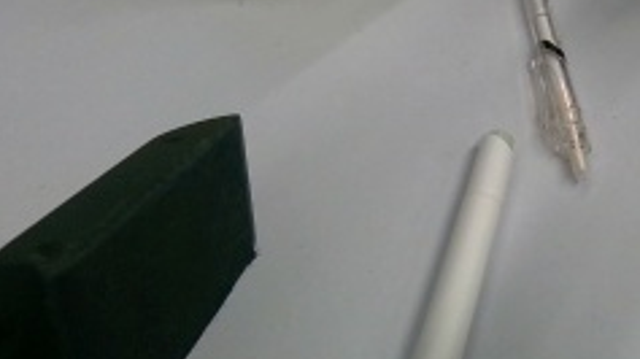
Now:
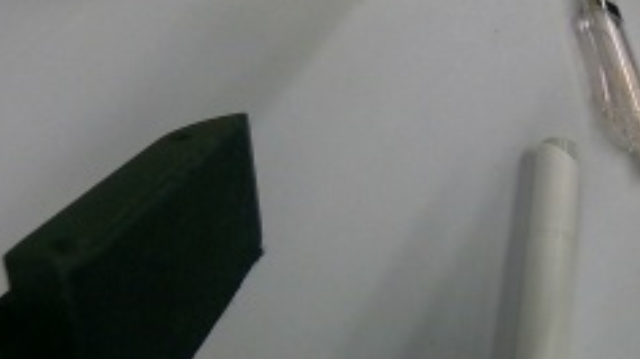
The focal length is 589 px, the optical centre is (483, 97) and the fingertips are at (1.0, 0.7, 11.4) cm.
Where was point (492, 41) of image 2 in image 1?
[459, 68]
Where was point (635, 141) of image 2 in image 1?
[566, 144]
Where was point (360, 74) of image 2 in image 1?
[349, 77]
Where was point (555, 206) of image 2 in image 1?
[487, 175]
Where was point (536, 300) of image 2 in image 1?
[459, 243]
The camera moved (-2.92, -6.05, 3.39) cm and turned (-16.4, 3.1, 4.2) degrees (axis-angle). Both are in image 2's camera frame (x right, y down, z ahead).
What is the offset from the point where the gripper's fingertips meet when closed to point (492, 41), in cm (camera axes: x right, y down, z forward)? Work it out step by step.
Same point in image 1: (459, 68)
Lens distortion: small
Without the rotation = (459, 68) rotated by (16.4, -3.1, -4.2) degrees = (416, -105)
Shift in y = -105 - 41 = -146 px
Pixels from centre = -105 - 97 = -202 px
Depth = (focal length * move down - pixels from centre * move ahead) / shift = (589 * (-6.05) - (-202) * 3.39) / (-146) = (-3563.45 - (-684.78)) / (-146) = -2878.67 / (-146) = 19.7 cm
Right of the camera = (x - centre x) * depth / focal length = (492 - 483) * 19.7 / 589 = 0.3 cm
Down from the camera = (y - centre y) * depth / focal length = (41 - 97) * 19.7 / 589 = -1.9 cm
From the fingertips = (right, down, depth) - fingertips = (0.3, -1.9, 19.7) - (1.0, 0.7, 11.4) = (-0.7, -2.6, 8.3) cm
Between the fingers? no
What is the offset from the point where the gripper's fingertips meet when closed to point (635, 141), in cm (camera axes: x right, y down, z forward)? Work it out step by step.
Same point in image 1: (566, 144)
Lens distortion: small
Without the rotation = (566, 144) rotated by (16.4, -3.1, -4.2) degrees = (532, -31)
Shift in y = -31 - 141 = -172 px
Pixels from centre = -31 - 97 = -128 px
Depth = (focal length * move down - pixels from centre * move ahead) / shift = (589 * (-6.05) - (-128) * 3.39) / (-172) = (-3563.45 - (-433.92)) / (-172) = -3129.53 / (-172) = 18.2 cm
Right of the camera = (x - centre x) * depth / focal length = (635 - 483) * 18.2 / 589 = 4.7 cm
Down from the camera = (y - centre y) * depth / focal length = (141 - 97) * 18.2 / 589 = 1.4 cm
From the fingertips = (right, down, depth) - fingertips = (4.7, 1.4, 18.2) - (1.0, 0.7, 11.4) = (3.7, 0.7, 6.8) cm
Between the fingers? no
